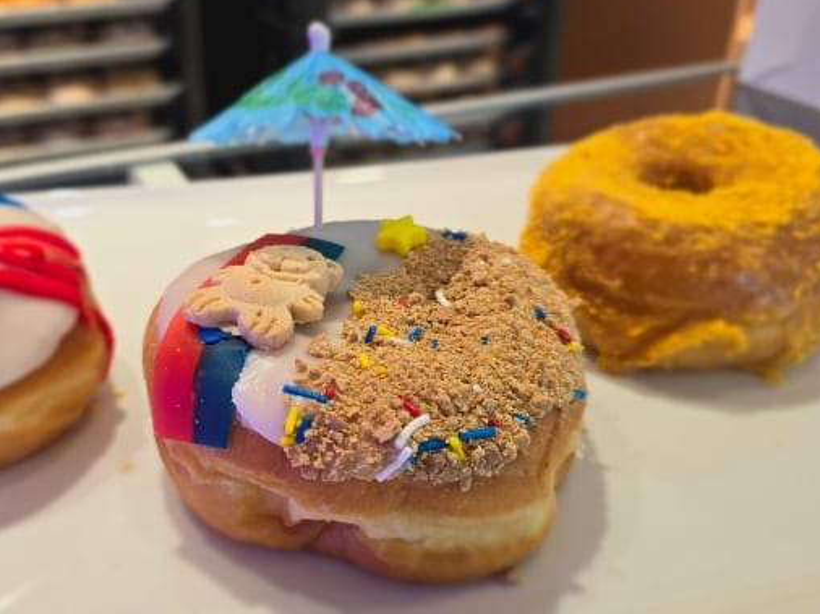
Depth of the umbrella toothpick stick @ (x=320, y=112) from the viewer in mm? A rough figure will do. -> approx. 286 mm
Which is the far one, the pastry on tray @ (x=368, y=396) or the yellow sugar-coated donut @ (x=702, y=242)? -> the yellow sugar-coated donut
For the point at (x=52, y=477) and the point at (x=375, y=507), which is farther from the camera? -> the point at (x=52, y=477)
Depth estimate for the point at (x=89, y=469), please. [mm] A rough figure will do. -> approx. 305 mm
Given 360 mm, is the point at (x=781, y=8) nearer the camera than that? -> no
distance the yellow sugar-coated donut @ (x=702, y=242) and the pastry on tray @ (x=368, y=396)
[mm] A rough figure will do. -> approx. 119 mm
